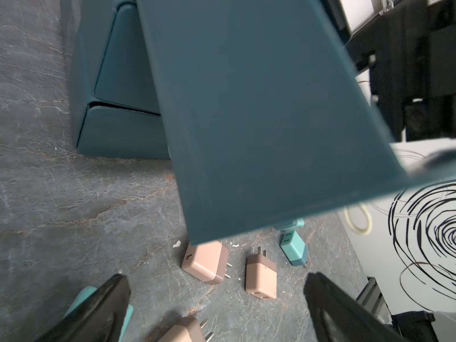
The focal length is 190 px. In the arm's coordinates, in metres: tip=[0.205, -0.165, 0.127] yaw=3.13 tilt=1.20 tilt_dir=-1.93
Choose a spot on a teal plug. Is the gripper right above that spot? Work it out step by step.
Teal plug: pixel (293, 246)
Where the gripper would land: (127, 295)
Offset right in the picture ≈ 0.265 m
Offset up in the picture ≈ 0.079 m
Picture right, in the arm's axes = (cos(yaw), sin(yaw)) = (cos(3.13), sin(3.13)) = (-1.000, 0.012)
Picture up, in the arm's axes = (-sin(yaw), cos(yaw)) = (-0.012, -1.000)
Move = offset right × picture right + offset up × picture up = 0.265 × (-1.000, 0.012) + 0.079 × (-0.012, -1.000) = (-0.266, -0.076) m
Goal = tip + move = (0.205, -0.165) + (-0.266, -0.076) = (-0.061, -0.241) m
Distance to move = √((-0.266)² + (-0.076)²) = 0.277 m
Lined up (within 0.02 m)? 0.277 ≥ 0.02, so no
